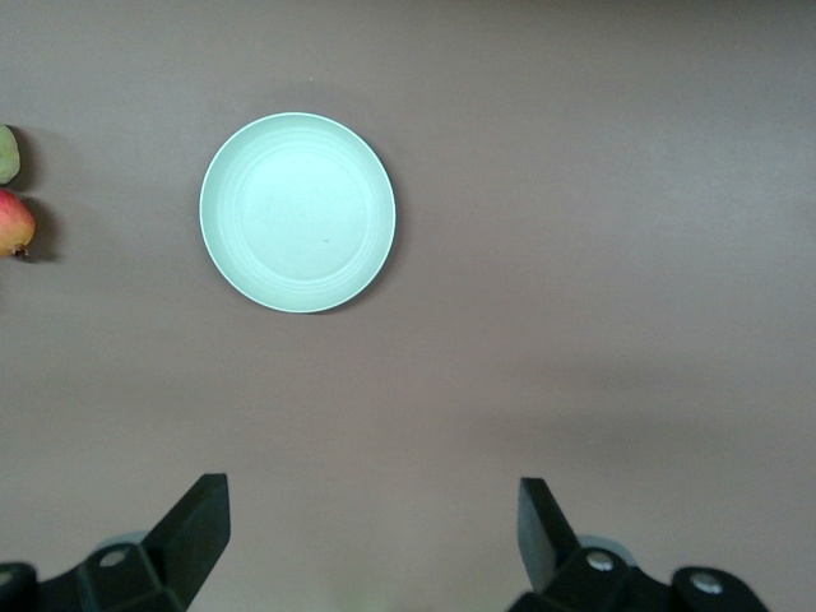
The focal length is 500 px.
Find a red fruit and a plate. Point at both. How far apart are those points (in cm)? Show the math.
Red fruit: pixel (18, 223), depth ~ 55.7 cm
Plate: pixel (298, 209), depth ~ 58.4 cm
Offset in the image plane ~ 31.6 cm
Depth offset = 58.4 - 55.7 = 2.7 cm
Straight-line distance = sqrt(offset in the image plane**2 + depth offset**2) = sqrt(31.6**2 + 2.7**2) = 31.7 cm
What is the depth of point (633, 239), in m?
0.582
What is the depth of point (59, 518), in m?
0.662
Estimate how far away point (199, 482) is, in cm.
14.1
